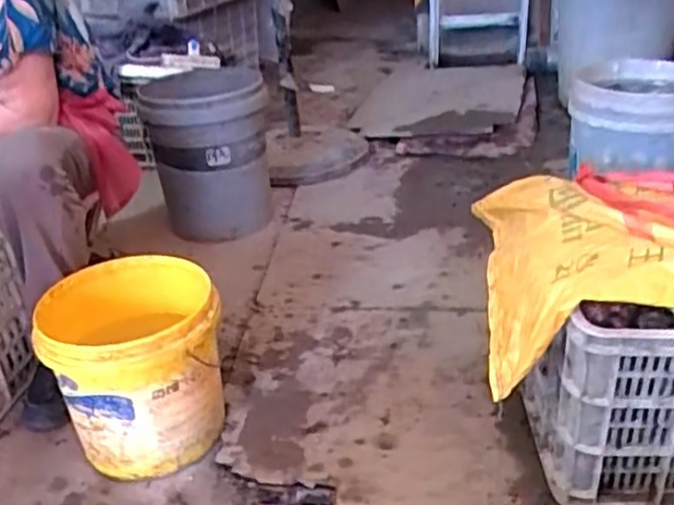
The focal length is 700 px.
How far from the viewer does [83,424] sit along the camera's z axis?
3.552ft

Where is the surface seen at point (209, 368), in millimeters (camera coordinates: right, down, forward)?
(-196, 178, 1087)

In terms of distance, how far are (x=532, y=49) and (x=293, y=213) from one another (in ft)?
4.36

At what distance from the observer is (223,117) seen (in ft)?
5.57

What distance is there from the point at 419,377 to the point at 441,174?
100.2 cm

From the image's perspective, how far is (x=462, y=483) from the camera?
103.8 centimetres

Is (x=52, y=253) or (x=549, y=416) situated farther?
(x=52, y=253)

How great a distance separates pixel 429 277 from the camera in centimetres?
162.0

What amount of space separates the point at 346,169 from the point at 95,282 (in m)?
1.19

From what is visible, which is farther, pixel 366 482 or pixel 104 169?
pixel 104 169

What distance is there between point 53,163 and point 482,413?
0.83 m

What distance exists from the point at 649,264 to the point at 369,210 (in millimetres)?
1140

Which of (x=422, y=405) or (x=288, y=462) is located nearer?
(x=288, y=462)

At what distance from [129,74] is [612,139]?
152.8 cm

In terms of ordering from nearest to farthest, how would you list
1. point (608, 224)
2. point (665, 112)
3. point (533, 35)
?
point (608, 224) < point (665, 112) < point (533, 35)

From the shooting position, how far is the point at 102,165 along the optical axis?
1424 millimetres

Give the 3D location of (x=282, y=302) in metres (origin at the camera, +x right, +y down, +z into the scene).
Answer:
(-0.121, 0.112, 1.568)

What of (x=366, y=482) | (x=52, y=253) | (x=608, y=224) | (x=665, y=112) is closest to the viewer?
(x=608, y=224)

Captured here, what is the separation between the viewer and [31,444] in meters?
1.22

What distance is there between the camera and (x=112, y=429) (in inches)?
41.55

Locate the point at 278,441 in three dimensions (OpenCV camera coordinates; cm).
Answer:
(-9.6, 31.1, 116.1)

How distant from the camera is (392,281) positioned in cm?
163.6

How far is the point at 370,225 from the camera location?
195.7 centimetres
